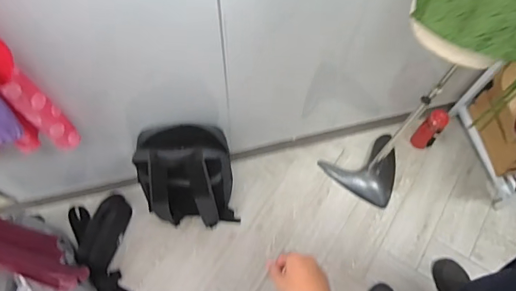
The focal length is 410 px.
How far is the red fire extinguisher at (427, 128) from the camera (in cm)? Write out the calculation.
Endpoints: (444, 110), (415, 147)
Physical size ~ 18.6 cm
Size in pixels = sqrt((444 - 415)**2 + (147 - 110)**2) = 47 px
Distance = focal length * physical size / size in pixels = 410 * 18.6 / 47 = 162.3 cm
